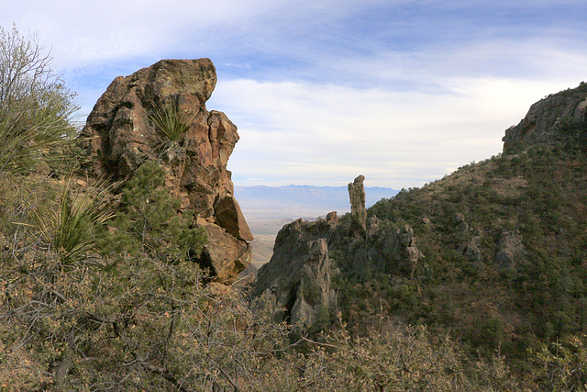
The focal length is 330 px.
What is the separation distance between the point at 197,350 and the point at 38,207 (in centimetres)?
427

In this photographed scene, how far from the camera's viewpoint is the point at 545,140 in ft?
139

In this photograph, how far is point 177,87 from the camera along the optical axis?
9273mm

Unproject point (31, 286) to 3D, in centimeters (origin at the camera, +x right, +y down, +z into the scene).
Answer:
(-418, 145, 535)

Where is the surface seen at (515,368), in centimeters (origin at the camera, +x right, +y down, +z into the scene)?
(1394, 1085, 2108)

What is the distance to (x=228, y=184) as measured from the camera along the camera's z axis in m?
10.0

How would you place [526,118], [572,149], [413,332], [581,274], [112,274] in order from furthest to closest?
[526,118] > [572,149] > [581,274] > [413,332] > [112,274]

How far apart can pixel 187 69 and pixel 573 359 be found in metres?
10.7

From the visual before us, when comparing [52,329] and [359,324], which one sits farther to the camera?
[359,324]

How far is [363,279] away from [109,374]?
103 ft

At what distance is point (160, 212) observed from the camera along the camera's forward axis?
24.0 feet

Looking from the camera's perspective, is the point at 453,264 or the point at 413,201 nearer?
the point at 453,264

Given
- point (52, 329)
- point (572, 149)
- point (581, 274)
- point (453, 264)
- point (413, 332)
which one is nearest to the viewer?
point (52, 329)

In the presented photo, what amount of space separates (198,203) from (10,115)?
4320 millimetres

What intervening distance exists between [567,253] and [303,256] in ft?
75.1

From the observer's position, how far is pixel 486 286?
95.7ft

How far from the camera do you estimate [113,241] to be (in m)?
6.39

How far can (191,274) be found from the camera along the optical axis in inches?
212

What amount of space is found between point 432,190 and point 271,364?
41236mm

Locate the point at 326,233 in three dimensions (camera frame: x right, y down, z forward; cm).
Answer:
(403, 465, 4141)

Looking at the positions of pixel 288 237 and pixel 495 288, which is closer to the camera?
pixel 495 288

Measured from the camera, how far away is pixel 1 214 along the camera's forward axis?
629 cm

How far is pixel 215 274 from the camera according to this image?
835 centimetres
